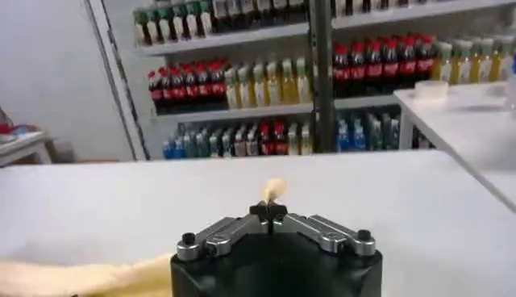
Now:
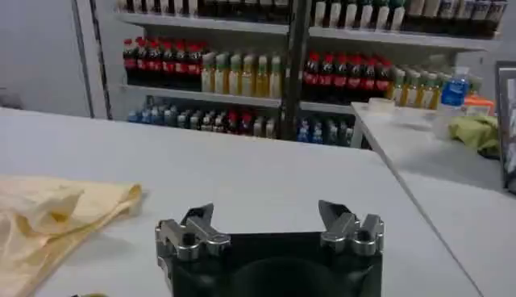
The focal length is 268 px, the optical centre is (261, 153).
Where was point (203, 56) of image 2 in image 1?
[225, 74]
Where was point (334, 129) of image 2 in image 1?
[377, 124]
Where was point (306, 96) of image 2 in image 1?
[340, 93]
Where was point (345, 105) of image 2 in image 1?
[386, 95]
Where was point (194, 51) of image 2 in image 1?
[215, 70]
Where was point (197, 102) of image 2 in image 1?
[227, 120]
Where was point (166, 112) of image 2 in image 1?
[198, 136]
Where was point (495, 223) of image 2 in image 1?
out of view
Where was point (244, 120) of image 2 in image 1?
[277, 131]
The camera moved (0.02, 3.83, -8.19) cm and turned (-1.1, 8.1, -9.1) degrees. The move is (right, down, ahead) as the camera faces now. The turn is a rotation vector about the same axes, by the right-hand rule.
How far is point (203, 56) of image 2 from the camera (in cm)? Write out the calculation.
Match in image 1: (225, 74)
Lens distortion: small
Without the rotation = (225, 74) rotated by (1.1, -8.1, 9.1) degrees = (199, 58)
Disparity in x = 199 - 203 = -4 px, too small to triangulate
Depth ≈ 138.4 cm
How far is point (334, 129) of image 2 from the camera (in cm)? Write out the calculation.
Match in image 1: (377, 124)
Lens distortion: small
Without the rotation = (377, 124) rotated by (1.1, -8.1, 9.1) degrees = (338, 135)
Disparity in y = 135 - 129 = 6 px, too small to triangulate
Depth ≈ 143.7 cm
